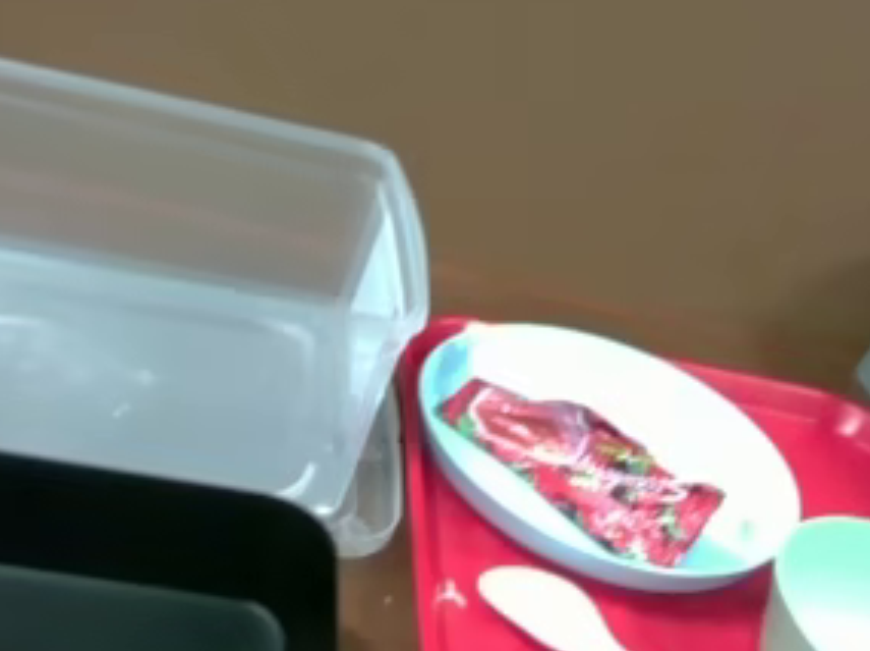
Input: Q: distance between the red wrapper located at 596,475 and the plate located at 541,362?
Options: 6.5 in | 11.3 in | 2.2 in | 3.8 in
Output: 3.8 in
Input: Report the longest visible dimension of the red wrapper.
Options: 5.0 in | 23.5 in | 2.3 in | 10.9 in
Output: 5.0 in
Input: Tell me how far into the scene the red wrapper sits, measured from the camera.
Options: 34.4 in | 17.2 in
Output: 17.2 in
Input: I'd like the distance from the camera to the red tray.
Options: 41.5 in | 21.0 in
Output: 21.0 in
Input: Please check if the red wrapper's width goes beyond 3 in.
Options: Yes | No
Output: No
